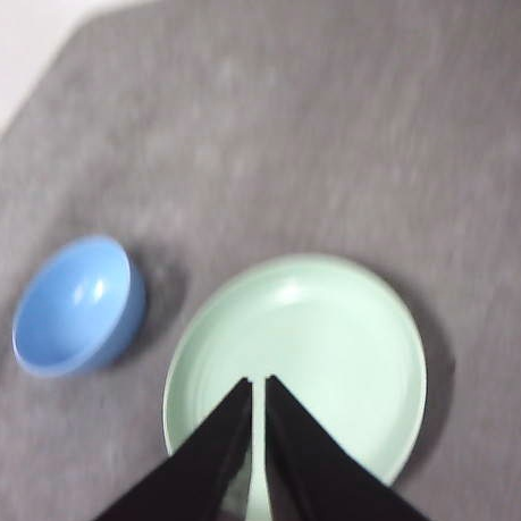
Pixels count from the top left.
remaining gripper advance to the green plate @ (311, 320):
26 cm
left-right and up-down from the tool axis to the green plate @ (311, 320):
4 cm right, 11 cm down
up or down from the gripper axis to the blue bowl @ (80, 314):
down
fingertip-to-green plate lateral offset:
4 cm right
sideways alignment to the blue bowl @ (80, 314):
18 cm left
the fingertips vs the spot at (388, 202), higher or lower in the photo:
lower
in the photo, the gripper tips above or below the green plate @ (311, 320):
below
